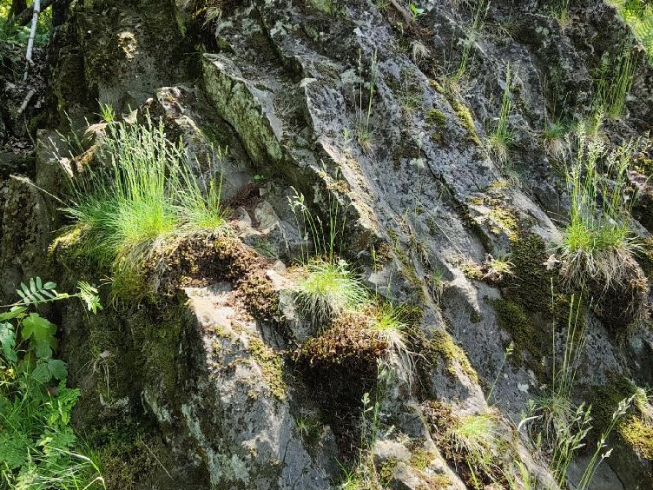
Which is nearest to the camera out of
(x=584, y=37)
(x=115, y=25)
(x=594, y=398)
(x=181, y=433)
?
(x=181, y=433)

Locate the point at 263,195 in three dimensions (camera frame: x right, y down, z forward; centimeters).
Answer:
(-42, -32, 359)

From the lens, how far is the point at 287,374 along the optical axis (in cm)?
287

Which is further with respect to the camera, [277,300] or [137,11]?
[137,11]

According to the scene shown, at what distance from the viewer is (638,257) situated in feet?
13.5

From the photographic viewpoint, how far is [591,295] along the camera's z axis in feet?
12.3

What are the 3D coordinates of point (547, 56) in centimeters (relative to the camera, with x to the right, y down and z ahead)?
(187, -164, 519)

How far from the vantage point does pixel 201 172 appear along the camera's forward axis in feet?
11.8

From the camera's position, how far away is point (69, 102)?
4.44m

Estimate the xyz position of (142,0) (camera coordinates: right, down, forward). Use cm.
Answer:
(-149, -195, 447)

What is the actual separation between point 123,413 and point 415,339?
5.24 ft

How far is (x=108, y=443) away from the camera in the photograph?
2904 millimetres

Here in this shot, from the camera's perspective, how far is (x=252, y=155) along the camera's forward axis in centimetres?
373

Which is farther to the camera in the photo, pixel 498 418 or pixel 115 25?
pixel 115 25

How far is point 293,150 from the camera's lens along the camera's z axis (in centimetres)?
360

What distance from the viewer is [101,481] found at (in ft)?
9.00

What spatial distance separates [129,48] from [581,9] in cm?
402

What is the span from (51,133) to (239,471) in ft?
9.30

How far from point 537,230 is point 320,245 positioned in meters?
1.47

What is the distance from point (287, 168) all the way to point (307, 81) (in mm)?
634

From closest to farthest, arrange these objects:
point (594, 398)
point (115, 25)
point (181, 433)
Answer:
point (181, 433), point (594, 398), point (115, 25)

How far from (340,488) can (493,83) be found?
3.54 metres

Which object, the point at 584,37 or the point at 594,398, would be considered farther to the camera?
the point at 584,37
